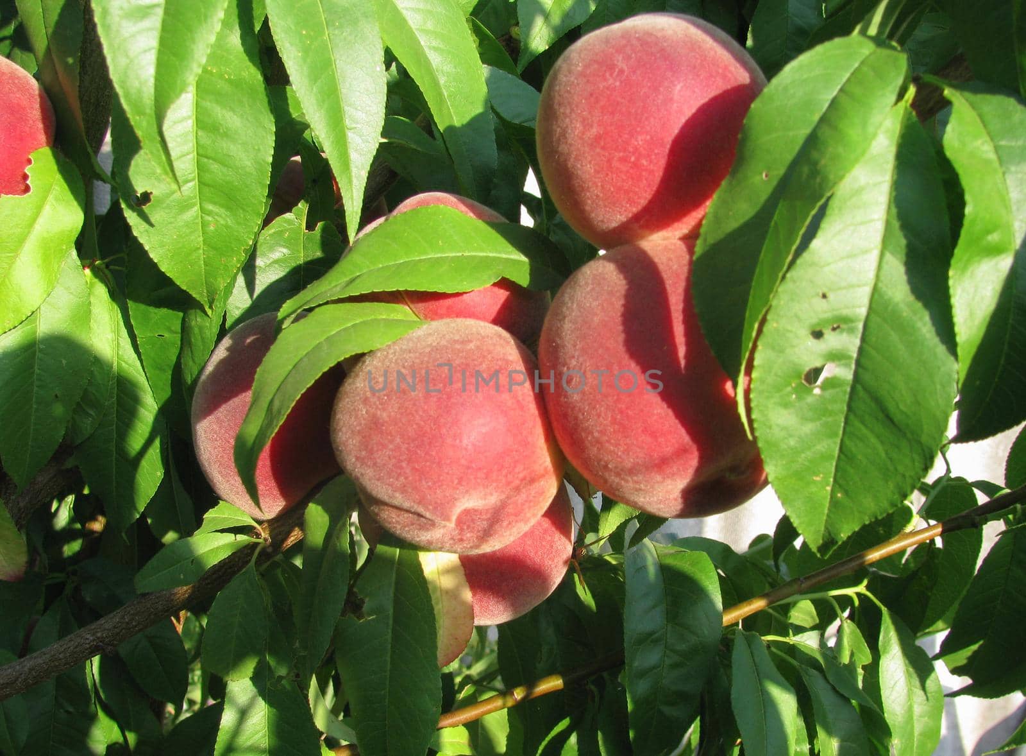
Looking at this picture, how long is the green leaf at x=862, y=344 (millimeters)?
115 mm

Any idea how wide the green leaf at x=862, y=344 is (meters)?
0.050 m

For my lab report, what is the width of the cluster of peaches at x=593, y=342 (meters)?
0.181 m

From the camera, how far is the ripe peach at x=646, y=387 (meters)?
0.313 m

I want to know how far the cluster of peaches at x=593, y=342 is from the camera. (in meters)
0.318 m

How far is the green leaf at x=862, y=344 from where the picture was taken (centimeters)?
28.5 cm

